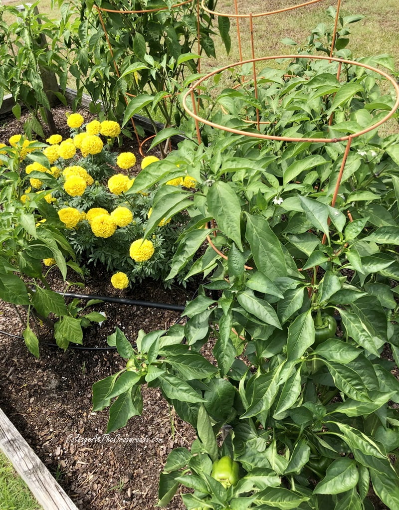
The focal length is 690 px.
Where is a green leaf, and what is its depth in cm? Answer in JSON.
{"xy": [225, 210], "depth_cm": 120.2}
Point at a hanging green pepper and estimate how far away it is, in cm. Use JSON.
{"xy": [324, 327], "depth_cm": 122.6}
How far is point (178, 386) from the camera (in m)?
1.278
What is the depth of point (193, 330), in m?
1.346
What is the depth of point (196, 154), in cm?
132.2
